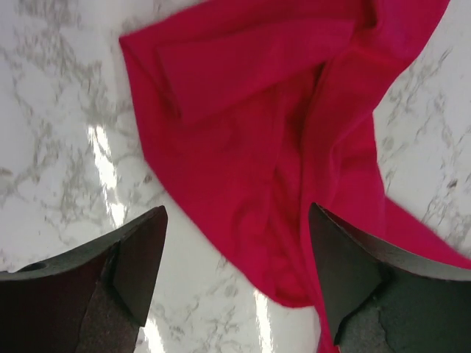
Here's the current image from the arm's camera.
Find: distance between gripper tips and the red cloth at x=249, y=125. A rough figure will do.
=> 81 millimeters from the fingertips.
